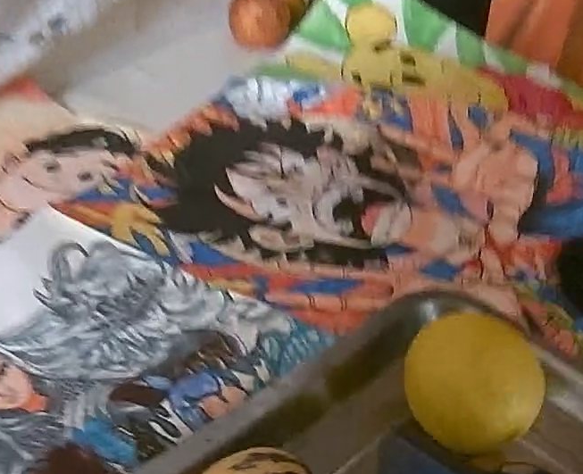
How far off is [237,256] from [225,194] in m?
0.07

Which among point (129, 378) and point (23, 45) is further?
point (23, 45)

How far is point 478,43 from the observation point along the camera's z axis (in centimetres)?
70.0

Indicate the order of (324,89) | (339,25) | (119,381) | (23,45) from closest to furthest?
(119,381) → (23,45) → (324,89) → (339,25)

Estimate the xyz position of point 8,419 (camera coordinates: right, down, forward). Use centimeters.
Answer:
(-11.5, 7.6, 24.6)

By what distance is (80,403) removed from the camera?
0.26 meters

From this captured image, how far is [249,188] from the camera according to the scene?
43.0cm

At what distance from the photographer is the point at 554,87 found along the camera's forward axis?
0.66 m

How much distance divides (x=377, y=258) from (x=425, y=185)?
0.10m

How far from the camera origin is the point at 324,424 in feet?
0.89

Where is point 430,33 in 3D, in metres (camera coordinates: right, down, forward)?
(0.159, -0.222, 0.696)

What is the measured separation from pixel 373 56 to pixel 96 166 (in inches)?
13.48

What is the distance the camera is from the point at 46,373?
27.4 centimetres

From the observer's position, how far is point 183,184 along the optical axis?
0.42 meters

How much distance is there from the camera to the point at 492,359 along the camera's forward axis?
25.8 cm

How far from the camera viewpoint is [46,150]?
0.44 meters

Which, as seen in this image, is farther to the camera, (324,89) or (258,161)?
(324,89)

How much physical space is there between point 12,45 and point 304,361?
1.045 ft

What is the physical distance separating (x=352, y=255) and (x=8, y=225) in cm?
20.2

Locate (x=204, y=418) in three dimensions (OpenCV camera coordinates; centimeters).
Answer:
(-3.5, 7.5, 26.4)

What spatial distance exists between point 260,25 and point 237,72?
0.262 feet

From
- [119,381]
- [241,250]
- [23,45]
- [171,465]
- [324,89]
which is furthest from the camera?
[324,89]
